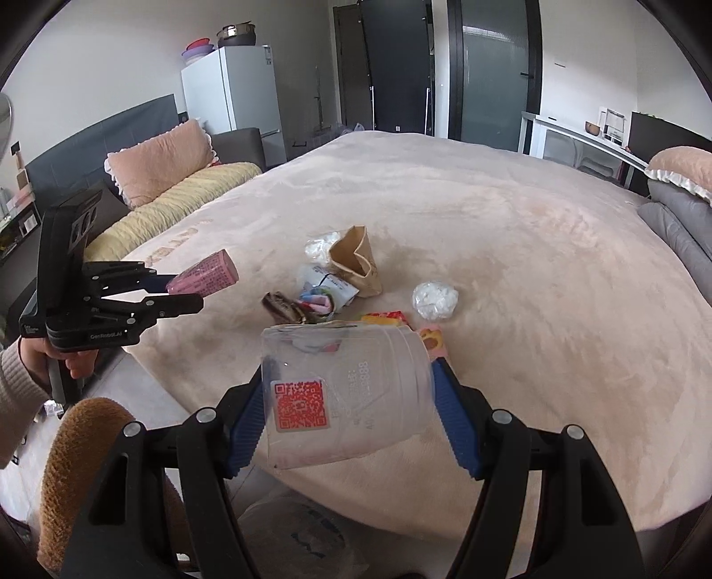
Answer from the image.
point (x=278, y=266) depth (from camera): 16.2 inches
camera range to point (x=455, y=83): 58.1 inches
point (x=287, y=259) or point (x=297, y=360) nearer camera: Point (x=297, y=360)
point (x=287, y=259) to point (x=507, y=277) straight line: 13.5 inches
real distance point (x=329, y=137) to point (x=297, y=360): 127.4 inches
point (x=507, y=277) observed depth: 14.3 inches
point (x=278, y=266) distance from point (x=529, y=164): 42.7 inches
